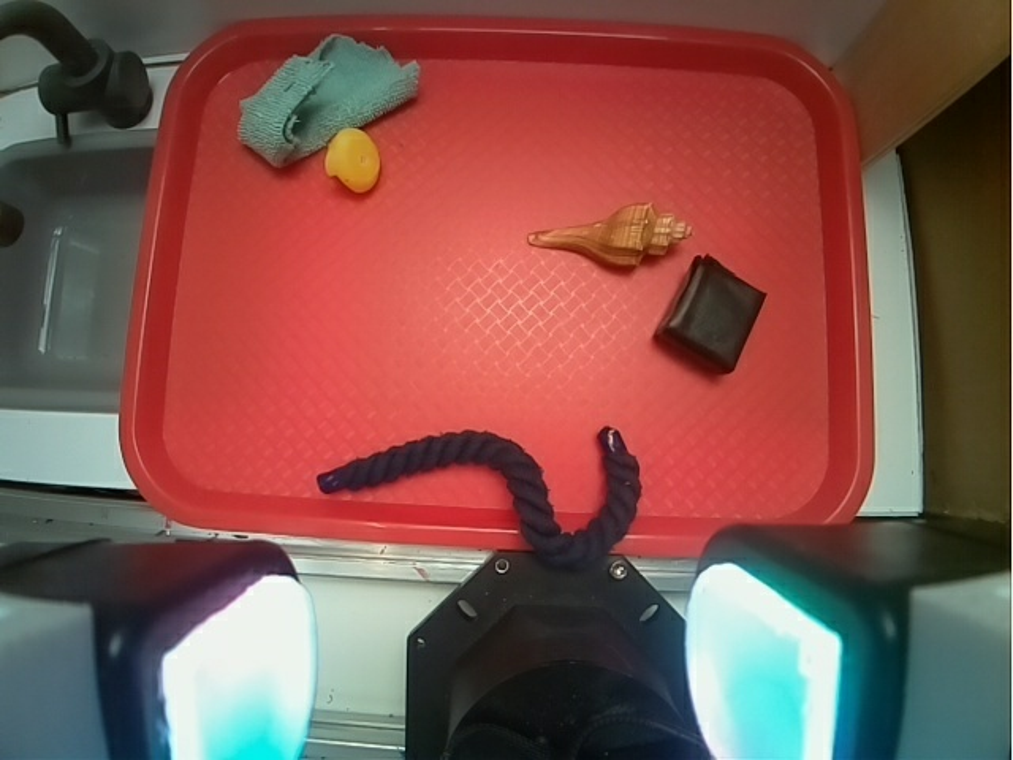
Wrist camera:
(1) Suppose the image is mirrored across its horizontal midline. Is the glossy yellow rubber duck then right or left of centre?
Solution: Left.
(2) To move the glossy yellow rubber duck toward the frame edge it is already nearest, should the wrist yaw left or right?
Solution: Right.
